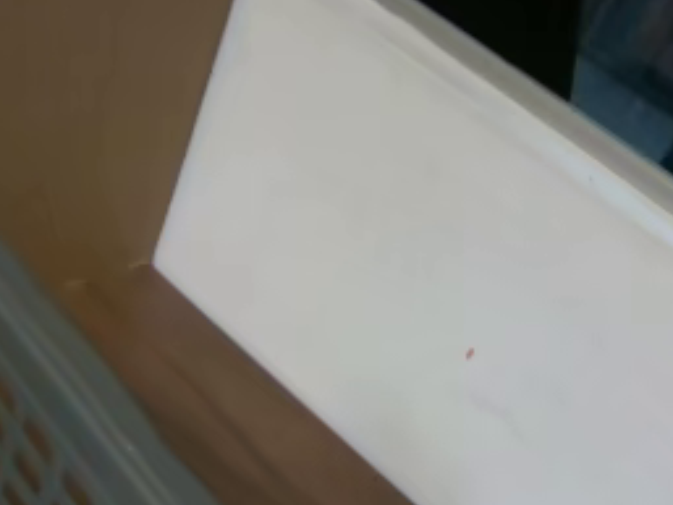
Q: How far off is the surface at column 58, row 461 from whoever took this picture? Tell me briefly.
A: About 16.1 inches.
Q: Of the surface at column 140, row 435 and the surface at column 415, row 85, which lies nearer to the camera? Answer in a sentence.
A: The surface at column 140, row 435 sits closer.
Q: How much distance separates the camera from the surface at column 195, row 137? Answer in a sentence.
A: Its depth is about 33.9 inches.
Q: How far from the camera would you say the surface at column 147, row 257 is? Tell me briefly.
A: Looks like 36.8 inches.
